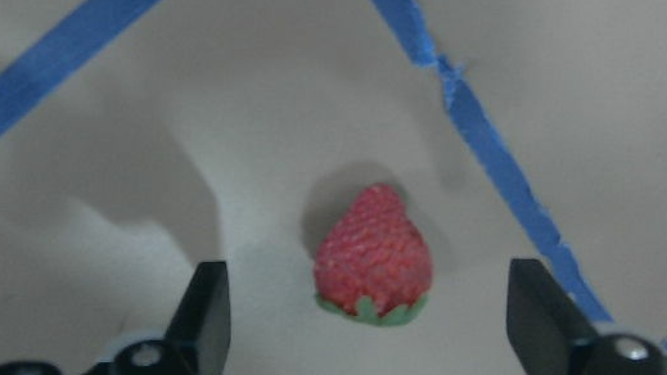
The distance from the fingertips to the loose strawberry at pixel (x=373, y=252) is 1.5 cm.
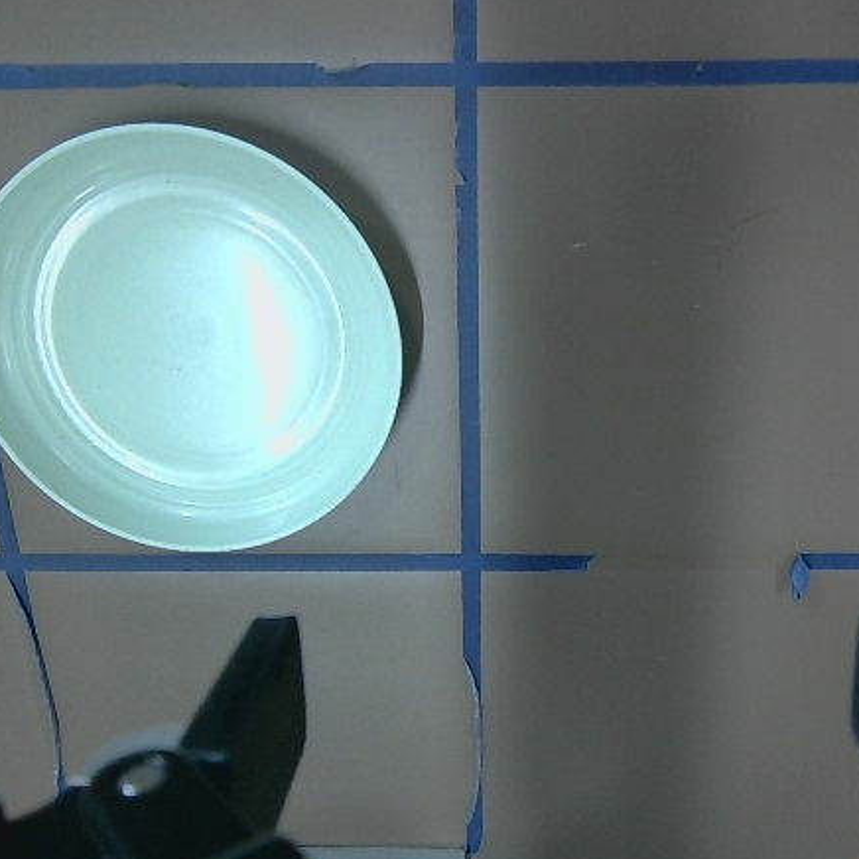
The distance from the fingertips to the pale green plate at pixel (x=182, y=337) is 32.3 cm.
